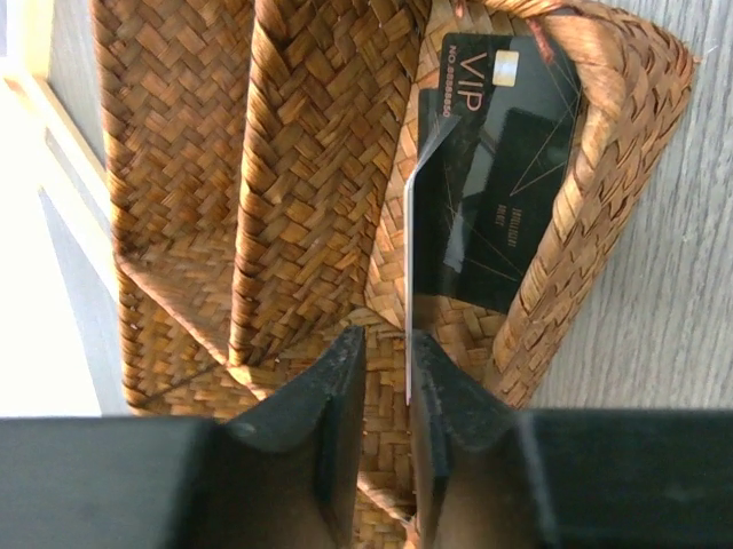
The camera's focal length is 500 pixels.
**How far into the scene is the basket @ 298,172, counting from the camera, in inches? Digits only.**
6.8

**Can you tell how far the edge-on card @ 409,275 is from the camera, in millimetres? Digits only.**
223

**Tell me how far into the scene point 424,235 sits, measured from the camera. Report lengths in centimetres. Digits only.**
21.1

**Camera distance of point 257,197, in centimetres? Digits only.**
16.0

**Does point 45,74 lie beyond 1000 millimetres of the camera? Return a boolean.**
False

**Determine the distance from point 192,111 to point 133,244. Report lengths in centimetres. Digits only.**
7.0

